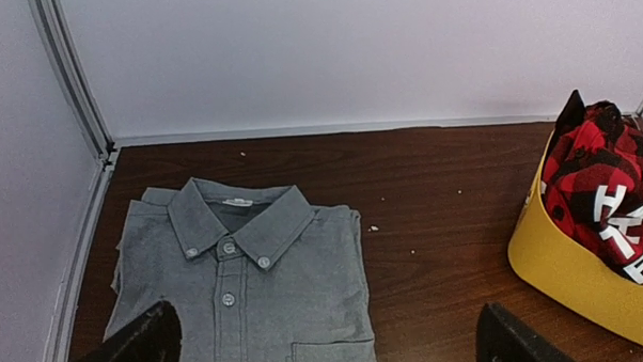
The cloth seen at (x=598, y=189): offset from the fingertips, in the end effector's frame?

23.7 cm right, 5.3 cm down and 14.9 cm forward

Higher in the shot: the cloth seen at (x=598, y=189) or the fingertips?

the cloth seen at (x=598, y=189)

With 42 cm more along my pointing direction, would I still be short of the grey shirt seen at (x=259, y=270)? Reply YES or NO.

NO

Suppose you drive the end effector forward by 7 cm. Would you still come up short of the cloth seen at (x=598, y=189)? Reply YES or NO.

YES

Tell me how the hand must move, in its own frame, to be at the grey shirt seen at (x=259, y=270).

6.8 cm left, 17.0 cm down and 19.2 cm forward

